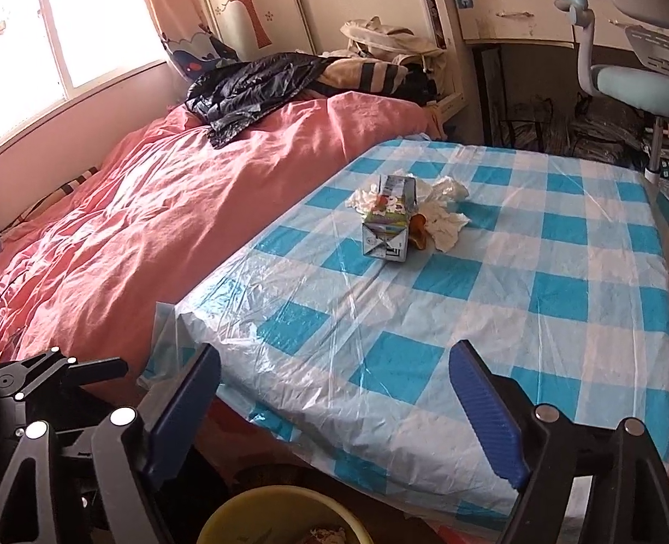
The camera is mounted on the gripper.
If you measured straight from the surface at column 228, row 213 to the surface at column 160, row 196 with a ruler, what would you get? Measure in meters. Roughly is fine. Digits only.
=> 0.21
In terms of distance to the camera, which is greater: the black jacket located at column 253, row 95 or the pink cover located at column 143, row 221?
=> black jacket
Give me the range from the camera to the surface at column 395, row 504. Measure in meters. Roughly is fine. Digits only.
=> 0.23
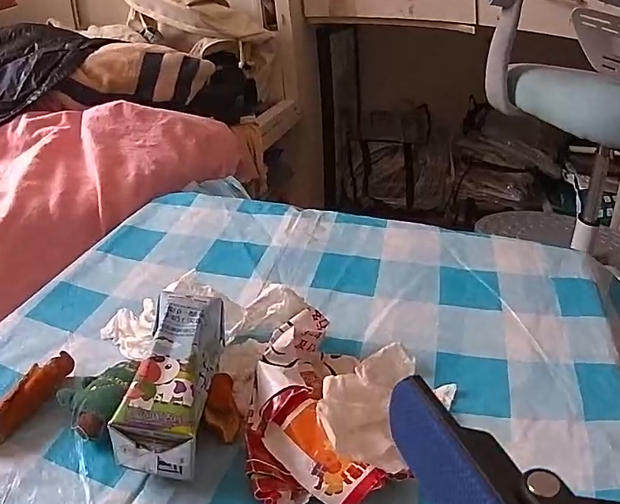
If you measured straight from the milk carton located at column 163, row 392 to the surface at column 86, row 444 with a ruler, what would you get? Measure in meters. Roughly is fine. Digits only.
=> 0.08
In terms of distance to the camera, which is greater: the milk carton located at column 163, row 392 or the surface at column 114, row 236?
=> surface at column 114, row 236
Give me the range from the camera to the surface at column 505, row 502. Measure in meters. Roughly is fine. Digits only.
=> 0.07
